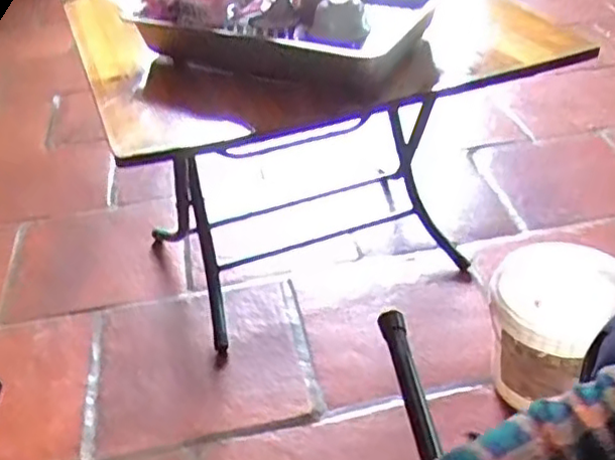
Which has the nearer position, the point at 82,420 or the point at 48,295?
the point at 82,420

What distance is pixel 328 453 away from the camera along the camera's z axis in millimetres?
970

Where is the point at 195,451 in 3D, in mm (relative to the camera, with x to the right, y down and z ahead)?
(-165, 326, 990)

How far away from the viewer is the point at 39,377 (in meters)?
1.119

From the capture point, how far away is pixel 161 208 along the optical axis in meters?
1.485

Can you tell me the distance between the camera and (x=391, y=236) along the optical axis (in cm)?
138.2

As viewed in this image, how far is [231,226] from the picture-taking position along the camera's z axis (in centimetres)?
151.7

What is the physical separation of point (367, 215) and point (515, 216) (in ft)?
1.067

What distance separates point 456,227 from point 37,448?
87.4cm

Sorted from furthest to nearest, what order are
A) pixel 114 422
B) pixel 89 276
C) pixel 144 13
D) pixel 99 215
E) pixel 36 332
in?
pixel 99 215 > pixel 89 276 > pixel 36 332 > pixel 114 422 > pixel 144 13

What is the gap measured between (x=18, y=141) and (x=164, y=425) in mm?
1089

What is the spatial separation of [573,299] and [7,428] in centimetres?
89.8

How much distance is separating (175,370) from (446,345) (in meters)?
0.462

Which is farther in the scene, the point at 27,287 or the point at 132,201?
the point at 132,201

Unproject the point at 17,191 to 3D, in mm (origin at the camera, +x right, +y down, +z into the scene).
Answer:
(-731, -96, 1729)

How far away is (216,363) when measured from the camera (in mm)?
1107

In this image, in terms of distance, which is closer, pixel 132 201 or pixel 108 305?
pixel 108 305

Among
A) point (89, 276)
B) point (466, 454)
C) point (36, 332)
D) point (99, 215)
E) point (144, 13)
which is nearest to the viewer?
point (466, 454)

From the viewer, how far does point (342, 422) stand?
1014 mm

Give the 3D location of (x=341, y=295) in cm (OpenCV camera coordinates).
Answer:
(6.2, 12.0, 123.3)

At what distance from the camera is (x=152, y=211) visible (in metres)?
1.482

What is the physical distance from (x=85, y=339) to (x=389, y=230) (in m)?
0.617

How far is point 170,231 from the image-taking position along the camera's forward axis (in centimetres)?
138.2
